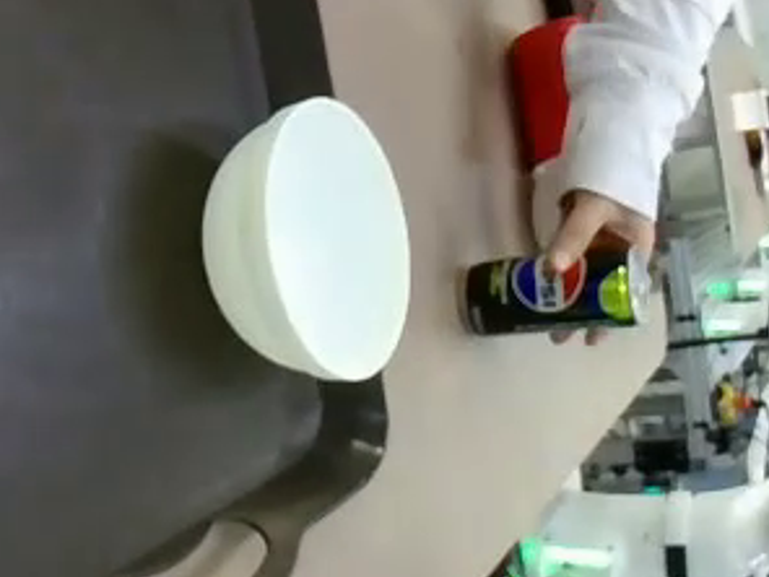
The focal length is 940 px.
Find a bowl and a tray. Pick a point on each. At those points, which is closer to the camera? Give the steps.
Bowl: pixel (302, 224), depth ≈ 34.6 cm
Tray: pixel (1, 58), depth ≈ 28.7 cm
Comparison: 28.7 < 34.6
Closer: tray
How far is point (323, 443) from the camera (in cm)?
44.0
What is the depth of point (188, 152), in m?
0.375
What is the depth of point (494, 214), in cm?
67.8
